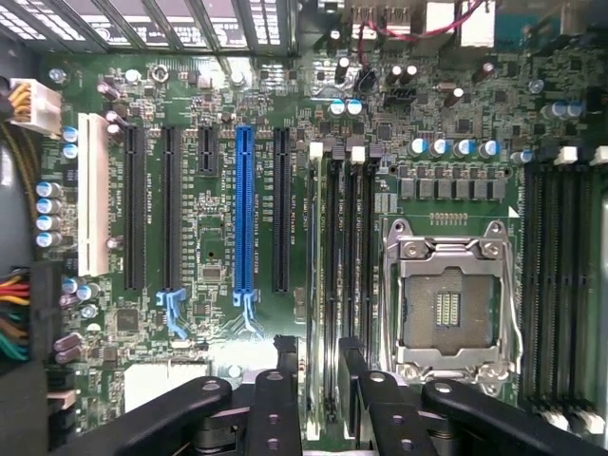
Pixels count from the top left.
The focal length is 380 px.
I wonder if the spot at 170,171 is further away from the camera than the spot at 479,411.
Answer:
yep
Judge whether the ram near 318,266 lies more than 9 cm away from the camera.
Answer:
yep
depth of the spot at 415,111
Answer in centimeters. Digits only.
Answer:
21.4
From the camera, how far is the spot at 327,421? Answer in centimeters. Digits only.
Answer:
20.6
Has the spot at 407,330 got more than 45 cm of space between it and the camera?
Answer:
nope
Judging from the image, how far is the ram near 318,266 from the spot at 170,171? Answer in centimeters. Digits only.
Answer:
9.7
How distant is the spot at 479,411 from the spot at 407,330? Answer in centimeters. Digits only.
Answer:
12.7
